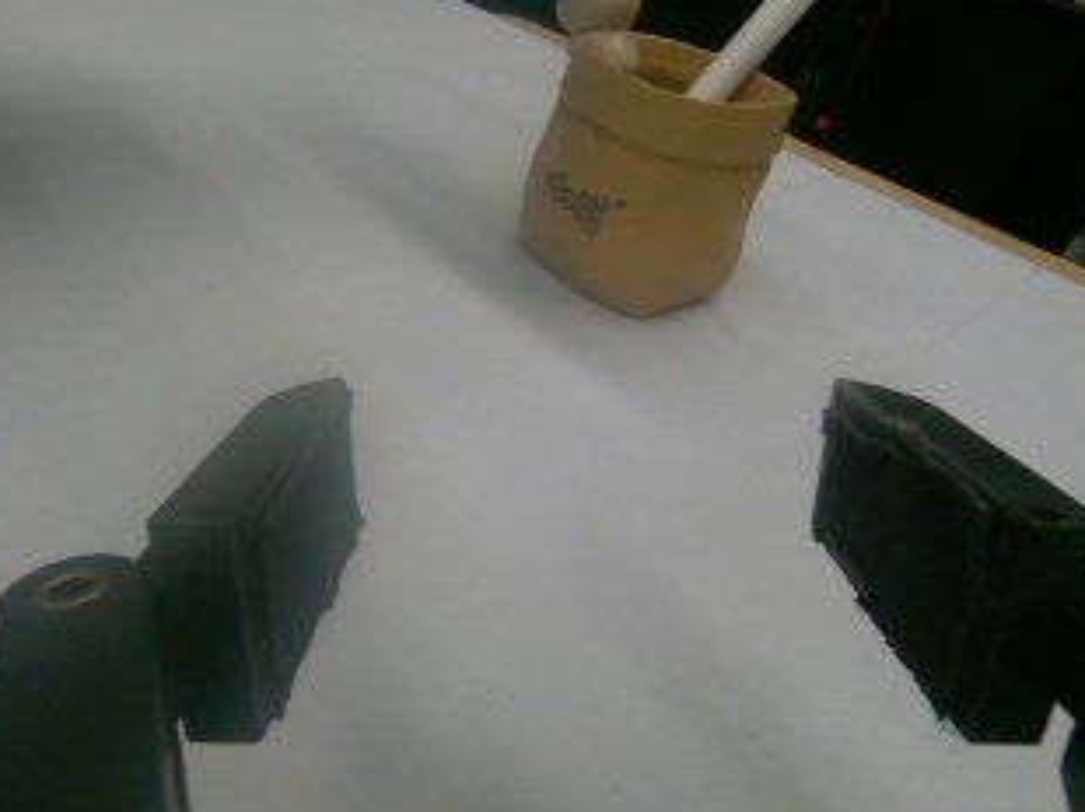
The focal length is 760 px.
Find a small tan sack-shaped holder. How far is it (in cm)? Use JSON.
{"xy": [649, 169], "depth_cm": 24.0}
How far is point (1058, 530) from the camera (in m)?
0.069
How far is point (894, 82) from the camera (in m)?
1.640
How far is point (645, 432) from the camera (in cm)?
22.2
